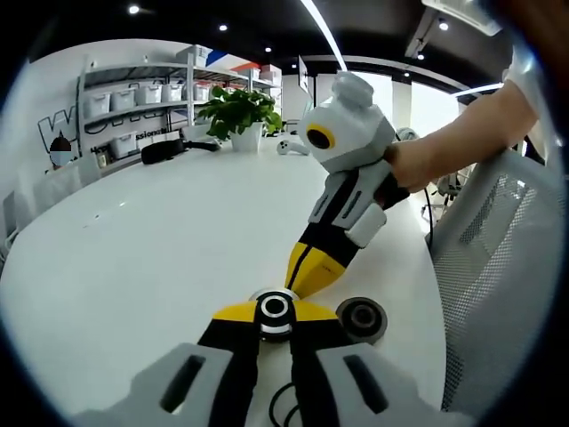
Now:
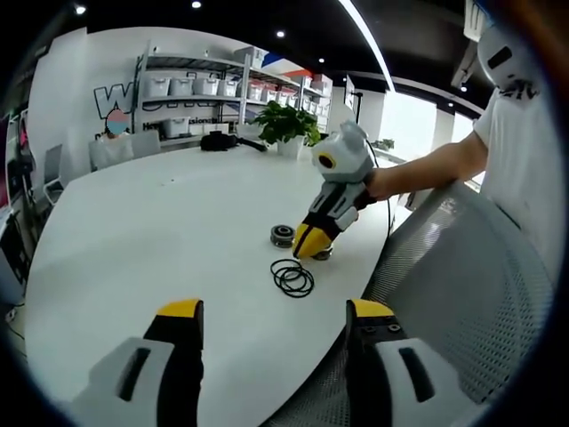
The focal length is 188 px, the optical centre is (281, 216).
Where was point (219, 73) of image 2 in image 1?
[162, 79]
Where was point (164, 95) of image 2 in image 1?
[106, 112]
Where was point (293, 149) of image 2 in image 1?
[251, 142]
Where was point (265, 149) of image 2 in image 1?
[217, 147]
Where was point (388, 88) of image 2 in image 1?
[339, 68]
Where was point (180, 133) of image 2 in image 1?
[128, 152]
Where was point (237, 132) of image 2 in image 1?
[185, 135]
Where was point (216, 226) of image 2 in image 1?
[143, 303]
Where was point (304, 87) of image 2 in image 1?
[253, 79]
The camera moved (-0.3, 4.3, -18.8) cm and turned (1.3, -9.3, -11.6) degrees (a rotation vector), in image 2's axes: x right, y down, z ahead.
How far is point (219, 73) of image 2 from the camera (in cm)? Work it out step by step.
In image 1: (162, 79)
Lens distortion: too large to triangulate
Depth by eye ≈ 224.8 cm
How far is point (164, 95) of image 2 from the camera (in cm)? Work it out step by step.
In image 1: (106, 112)
Lens distortion: too large to triangulate
Depth by eye ≈ 147.4 cm
